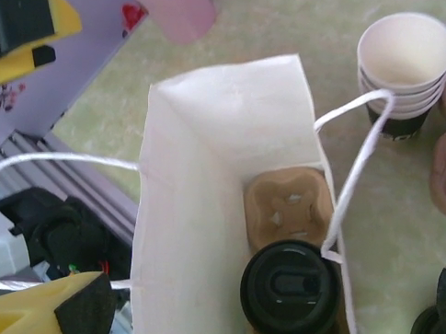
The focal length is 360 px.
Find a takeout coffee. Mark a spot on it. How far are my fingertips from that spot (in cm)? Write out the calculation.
Where the fingertips would meet: pixel (275, 285), depth ≈ 9.3 cm
Takeout coffee: pixel (290, 293), depth ≈ 29.8 cm
Forward = object depth − fingertip depth = 29.8 − 9.3 = 20.5 cm
Right of the fingertips ≈ 1.7 cm
Down from the fingertips ≈ 8.7 cm
Distance = √(forward² + right² + down²) = √(20.5² + 1.7² + 8.7²) = 22.3 cm
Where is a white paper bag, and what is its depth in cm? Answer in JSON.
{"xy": [202, 200], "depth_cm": 32.1}
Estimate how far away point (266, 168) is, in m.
0.437
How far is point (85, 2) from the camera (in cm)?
66.9
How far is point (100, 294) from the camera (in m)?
0.089
